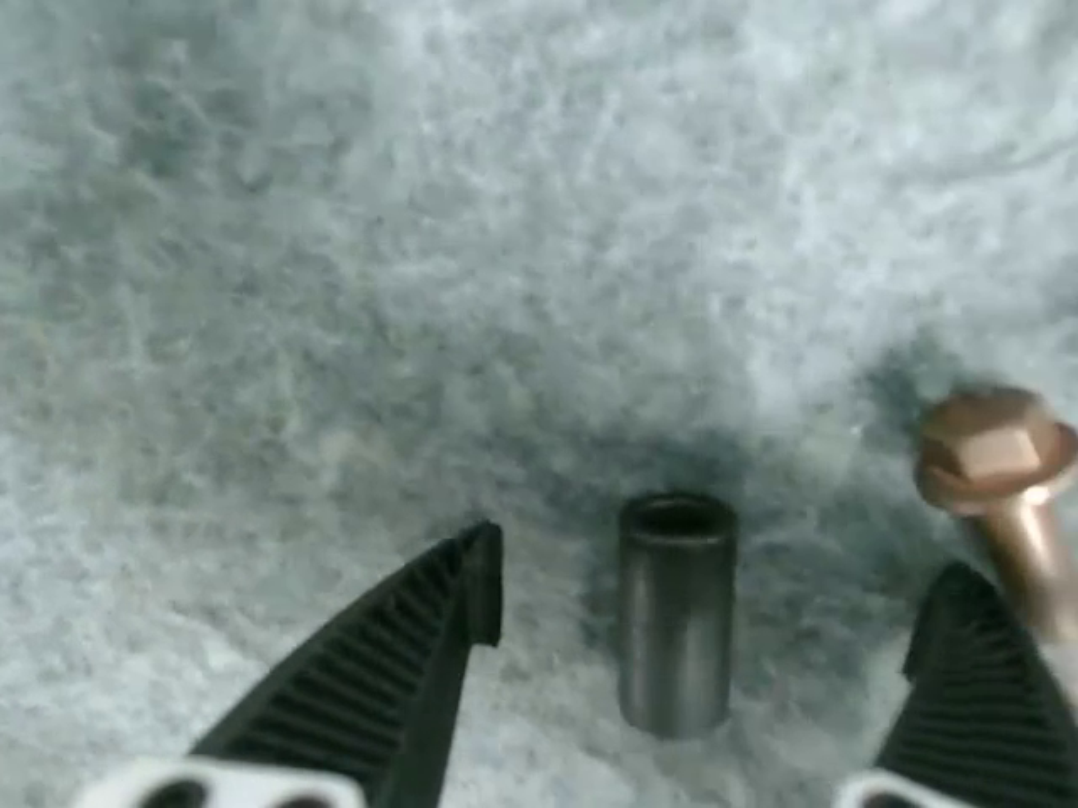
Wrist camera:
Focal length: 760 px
Measure the width of the dark sleeve from the image. (Unit: cm)
Answer: 1.7 cm
distance camera the dark sleeve
(Unit: cm)
Answer: 11.4 cm
Check the length of the dark sleeve. (Unit: cm)
Answer: 3.9 cm
How far into the scene is the copper bolt, counting from the camera (cm)?
Answer: 10.2 cm
